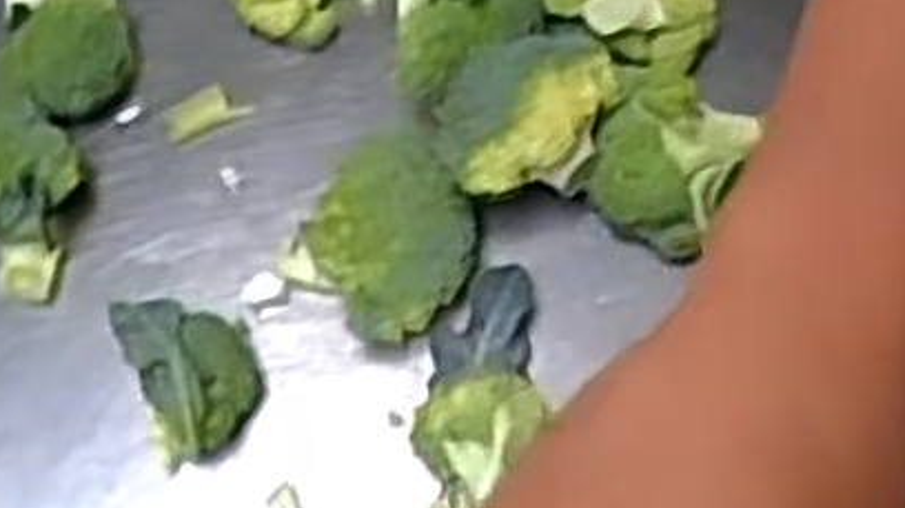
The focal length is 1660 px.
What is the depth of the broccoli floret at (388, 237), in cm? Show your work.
Opposite edges: (339, 164), (452, 306)
Real size ~ 6.9 cm
Apparent size = sqrt((452 - 339)**2 + (306 - 164)**2) = 181 px
Distance from the camera = focal length * real size / apparent size = 1660 * 6.9 / 181 = 63.3 cm
